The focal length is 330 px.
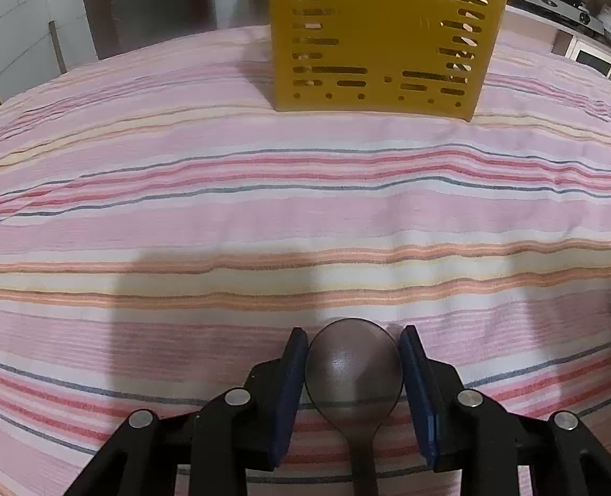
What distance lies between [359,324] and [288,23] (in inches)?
7.09

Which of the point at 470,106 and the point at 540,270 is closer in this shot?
the point at 540,270

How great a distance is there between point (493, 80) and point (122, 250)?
340 millimetres

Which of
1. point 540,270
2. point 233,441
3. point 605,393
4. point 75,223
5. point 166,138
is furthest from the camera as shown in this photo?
point 166,138

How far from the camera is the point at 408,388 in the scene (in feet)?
0.31

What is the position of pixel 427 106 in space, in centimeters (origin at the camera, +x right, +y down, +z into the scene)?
(8.7, -10.6, 21.4)

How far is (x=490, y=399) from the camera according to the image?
0.07 meters

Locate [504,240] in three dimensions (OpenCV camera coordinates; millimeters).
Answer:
(102, -5, 147)

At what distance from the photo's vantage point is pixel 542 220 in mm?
153

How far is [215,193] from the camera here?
174 millimetres

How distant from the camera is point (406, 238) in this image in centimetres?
14.9

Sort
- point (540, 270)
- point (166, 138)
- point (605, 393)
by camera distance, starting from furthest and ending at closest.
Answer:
point (166, 138) → point (540, 270) → point (605, 393)

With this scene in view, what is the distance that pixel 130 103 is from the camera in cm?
24.6

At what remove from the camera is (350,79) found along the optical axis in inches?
7.96

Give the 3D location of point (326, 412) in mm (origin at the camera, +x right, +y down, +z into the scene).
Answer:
(6, 58, 105)

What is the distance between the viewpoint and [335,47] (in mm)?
184

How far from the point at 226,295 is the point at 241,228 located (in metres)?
0.04

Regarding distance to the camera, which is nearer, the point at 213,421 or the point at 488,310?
the point at 213,421

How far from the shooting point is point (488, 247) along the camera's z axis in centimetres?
14.5

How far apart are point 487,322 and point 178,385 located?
0.434ft

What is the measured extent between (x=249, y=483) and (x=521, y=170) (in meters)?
0.23

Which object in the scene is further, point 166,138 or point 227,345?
point 166,138

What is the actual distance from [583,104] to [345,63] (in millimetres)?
298
